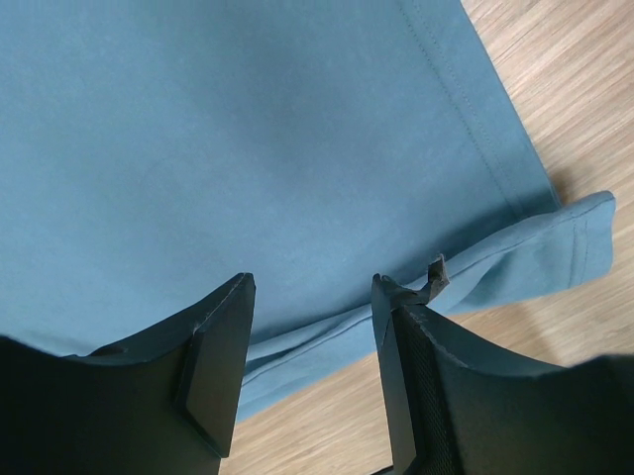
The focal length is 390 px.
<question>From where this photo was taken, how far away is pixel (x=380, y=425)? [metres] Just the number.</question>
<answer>0.337</answer>
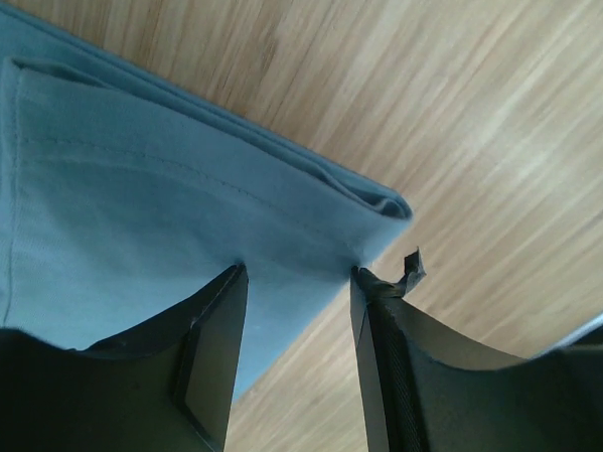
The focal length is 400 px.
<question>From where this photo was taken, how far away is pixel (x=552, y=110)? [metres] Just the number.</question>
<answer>0.132</answer>
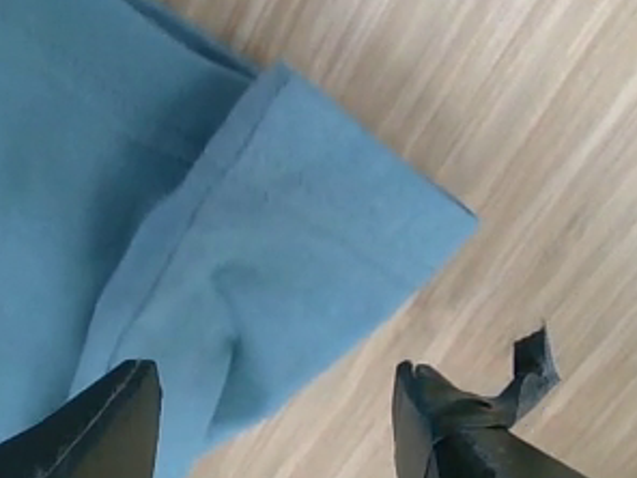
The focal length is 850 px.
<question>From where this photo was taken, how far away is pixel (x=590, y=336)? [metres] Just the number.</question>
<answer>0.232</answer>
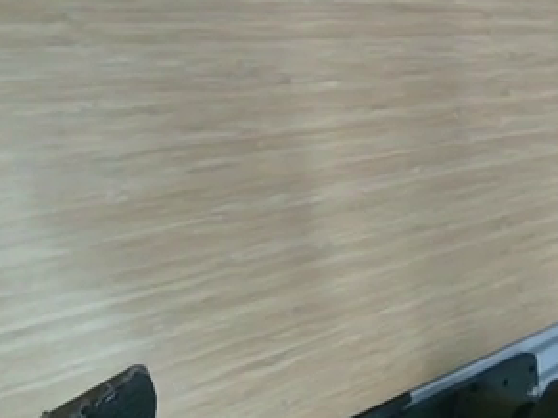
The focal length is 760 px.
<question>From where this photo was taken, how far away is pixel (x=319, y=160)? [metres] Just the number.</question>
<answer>0.527</answer>
